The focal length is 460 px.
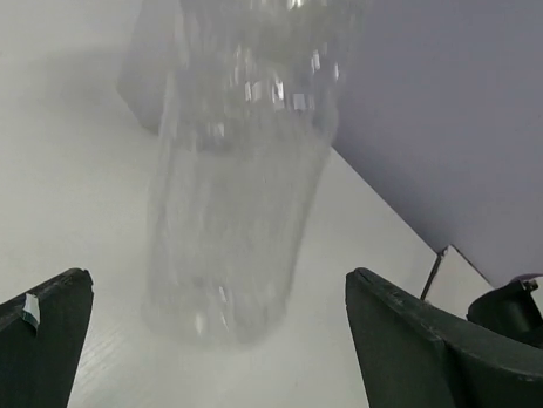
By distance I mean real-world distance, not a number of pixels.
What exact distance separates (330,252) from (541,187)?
1.153 feet

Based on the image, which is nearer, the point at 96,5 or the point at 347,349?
the point at 347,349

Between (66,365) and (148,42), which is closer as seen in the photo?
(66,365)

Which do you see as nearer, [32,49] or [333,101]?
[32,49]

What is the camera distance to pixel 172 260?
16.54 inches

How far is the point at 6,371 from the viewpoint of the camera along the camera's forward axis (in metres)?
0.088

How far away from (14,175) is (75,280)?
300mm

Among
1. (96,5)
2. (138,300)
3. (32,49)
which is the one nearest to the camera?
(138,300)

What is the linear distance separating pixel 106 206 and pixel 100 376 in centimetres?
16.3

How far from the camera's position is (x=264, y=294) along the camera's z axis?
462 millimetres

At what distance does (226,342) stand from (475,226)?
0.523m

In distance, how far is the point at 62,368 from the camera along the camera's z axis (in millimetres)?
118

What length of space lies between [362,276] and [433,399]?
0.052m

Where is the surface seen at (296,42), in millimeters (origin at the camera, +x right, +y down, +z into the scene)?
(22, -148, 431)

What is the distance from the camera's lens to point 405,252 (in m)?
0.699

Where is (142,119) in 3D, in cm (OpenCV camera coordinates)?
(-14.6, -9.6, 51.5)

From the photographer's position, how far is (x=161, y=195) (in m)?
0.469

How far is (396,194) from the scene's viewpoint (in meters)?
0.799

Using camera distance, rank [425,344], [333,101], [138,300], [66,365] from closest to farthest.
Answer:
1. [425,344]
2. [66,365]
3. [138,300]
4. [333,101]

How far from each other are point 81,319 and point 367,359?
0.281 ft

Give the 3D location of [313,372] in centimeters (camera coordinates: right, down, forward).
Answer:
(4.0, 16.0, 43.3)

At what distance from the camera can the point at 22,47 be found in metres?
0.493

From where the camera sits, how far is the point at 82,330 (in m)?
0.136
